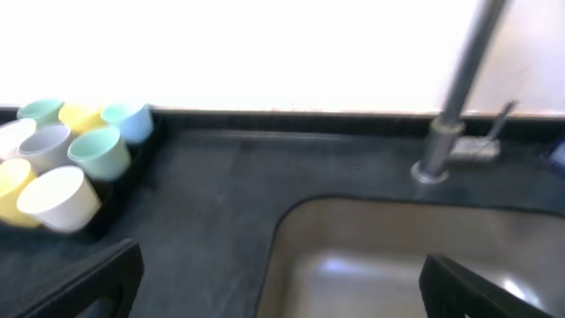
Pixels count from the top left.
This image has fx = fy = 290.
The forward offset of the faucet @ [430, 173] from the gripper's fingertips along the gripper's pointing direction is 304 mm.
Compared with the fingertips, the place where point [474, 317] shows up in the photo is lower.
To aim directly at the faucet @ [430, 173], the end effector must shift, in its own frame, down.
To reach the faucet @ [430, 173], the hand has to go right.
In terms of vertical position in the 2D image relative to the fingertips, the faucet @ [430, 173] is further up.
